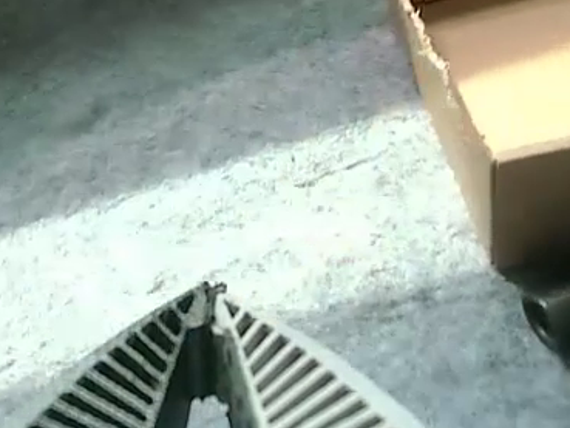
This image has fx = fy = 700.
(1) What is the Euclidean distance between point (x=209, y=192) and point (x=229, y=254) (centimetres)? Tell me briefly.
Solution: Approximately 3.4 cm.
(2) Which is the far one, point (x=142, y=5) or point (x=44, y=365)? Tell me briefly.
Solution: Point (x=142, y=5) is further.
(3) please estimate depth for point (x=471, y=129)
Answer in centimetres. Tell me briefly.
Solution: Roughly 19.8 cm from the viewpoint.
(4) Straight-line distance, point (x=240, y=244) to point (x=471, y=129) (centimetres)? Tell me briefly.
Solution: Looks like 9.4 cm.
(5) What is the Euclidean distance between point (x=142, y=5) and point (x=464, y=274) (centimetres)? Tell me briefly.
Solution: approx 24.4 cm
